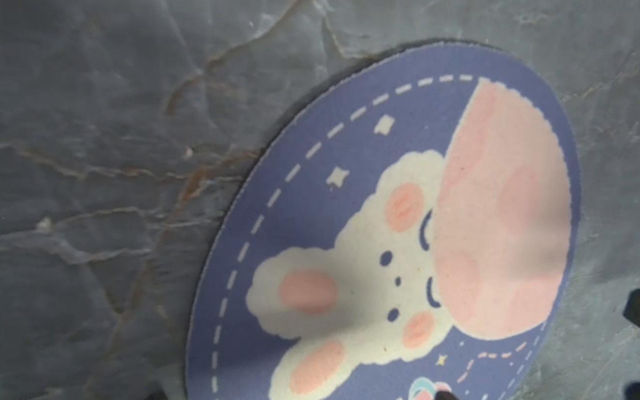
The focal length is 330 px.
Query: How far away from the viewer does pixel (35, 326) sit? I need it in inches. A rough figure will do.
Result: 3 inches.
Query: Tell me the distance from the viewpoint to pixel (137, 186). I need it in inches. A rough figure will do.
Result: That's 3 inches.
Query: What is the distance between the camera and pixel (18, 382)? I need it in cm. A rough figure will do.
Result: The depth is 7 centimeters.
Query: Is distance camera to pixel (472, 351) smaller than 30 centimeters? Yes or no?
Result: yes
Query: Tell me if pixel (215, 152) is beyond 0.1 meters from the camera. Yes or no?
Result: no
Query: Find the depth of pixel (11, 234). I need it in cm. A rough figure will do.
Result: I'd estimate 6 centimeters.
